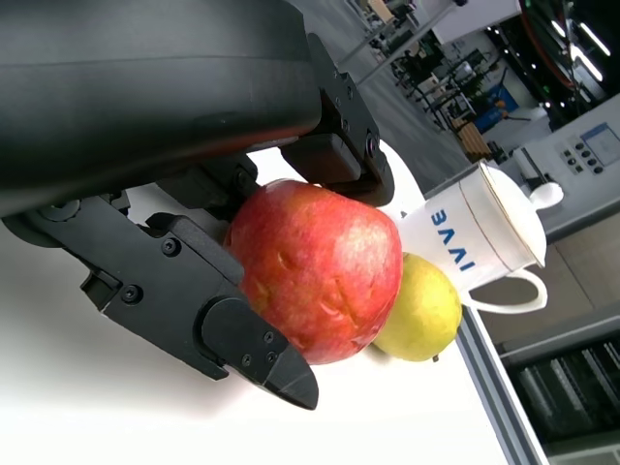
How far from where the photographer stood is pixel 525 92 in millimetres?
3899

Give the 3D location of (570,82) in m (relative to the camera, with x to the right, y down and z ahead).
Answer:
(2.498, -1.472, 3.728)

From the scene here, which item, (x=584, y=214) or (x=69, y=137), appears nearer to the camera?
(x=69, y=137)

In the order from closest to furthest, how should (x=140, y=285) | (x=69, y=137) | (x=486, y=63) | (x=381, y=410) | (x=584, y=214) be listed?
(x=69, y=137) → (x=140, y=285) → (x=381, y=410) → (x=584, y=214) → (x=486, y=63)

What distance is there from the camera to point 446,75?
155.92 inches

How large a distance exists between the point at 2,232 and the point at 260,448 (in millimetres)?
121

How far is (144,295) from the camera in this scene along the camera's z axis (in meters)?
0.087

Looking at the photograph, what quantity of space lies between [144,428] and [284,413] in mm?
67

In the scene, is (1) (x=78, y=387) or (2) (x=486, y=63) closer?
(1) (x=78, y=387)

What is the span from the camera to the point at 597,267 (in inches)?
101.94

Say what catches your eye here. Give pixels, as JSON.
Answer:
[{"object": "red apple", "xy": [315, 266]}]

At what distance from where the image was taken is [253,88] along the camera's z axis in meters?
0.075

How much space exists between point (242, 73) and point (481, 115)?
4.534 meters

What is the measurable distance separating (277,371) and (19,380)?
2.81 inches

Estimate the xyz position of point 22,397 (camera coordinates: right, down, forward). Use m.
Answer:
(-0.081, 0.046, 0.105)

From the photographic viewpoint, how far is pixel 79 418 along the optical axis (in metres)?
0.112

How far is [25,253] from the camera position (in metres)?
0.125

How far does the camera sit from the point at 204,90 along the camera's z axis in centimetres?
6.6
